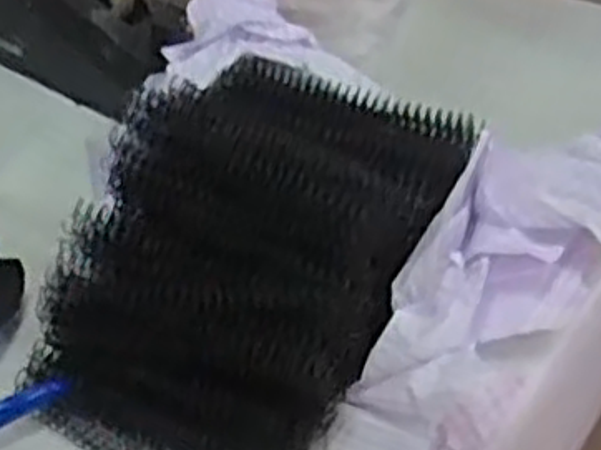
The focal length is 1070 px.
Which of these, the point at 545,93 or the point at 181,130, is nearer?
the point at 181,130

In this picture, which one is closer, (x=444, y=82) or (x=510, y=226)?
(x=510, y=226)

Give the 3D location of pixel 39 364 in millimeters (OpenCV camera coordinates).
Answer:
(-138, 74, 560)

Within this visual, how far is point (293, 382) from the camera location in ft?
1.68

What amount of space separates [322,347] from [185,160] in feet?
0.41

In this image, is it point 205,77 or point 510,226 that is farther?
point 205,77

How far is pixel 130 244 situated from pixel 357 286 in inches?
4.71

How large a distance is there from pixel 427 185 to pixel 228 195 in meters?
0.11

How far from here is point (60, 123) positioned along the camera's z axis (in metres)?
0.72

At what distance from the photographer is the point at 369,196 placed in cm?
54.1

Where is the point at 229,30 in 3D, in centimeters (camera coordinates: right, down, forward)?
(-4.4, -12.1, 65.9)

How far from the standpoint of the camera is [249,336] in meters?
0.51

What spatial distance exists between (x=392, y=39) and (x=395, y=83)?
0.105 feet

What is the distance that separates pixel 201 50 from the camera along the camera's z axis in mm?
656

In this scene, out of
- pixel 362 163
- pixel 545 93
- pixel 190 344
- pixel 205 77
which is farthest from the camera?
pixel 545 93

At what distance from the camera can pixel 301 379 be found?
51.1 cm

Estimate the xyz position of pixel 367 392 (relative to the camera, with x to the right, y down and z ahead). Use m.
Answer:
(0.033, 0.084, 0.549)

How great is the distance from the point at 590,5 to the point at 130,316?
0.44 metres

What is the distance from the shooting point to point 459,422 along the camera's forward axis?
508 mm

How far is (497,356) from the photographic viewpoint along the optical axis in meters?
0.56

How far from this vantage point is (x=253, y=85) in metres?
0.65

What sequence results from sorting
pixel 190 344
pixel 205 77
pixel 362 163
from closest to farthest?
pixel 190 344, pixel 362 163, pixel 205 77

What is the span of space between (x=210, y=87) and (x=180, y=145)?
0.09 metres
